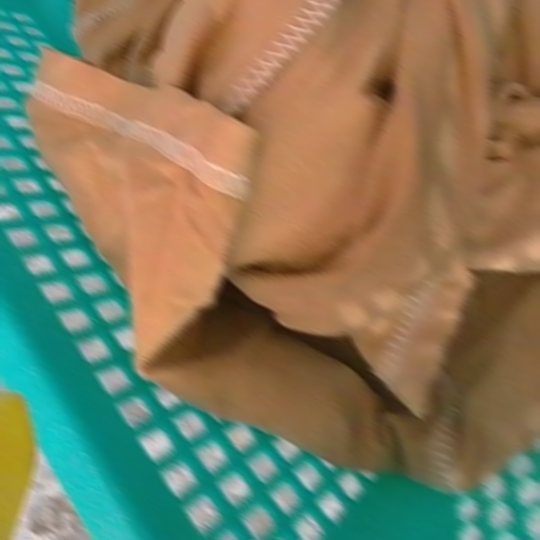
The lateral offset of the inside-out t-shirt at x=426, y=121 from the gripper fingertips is 3.3 cm right.
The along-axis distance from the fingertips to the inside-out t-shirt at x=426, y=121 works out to 8.6 cm.
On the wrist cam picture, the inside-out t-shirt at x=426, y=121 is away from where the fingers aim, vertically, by 1.7 cm up.
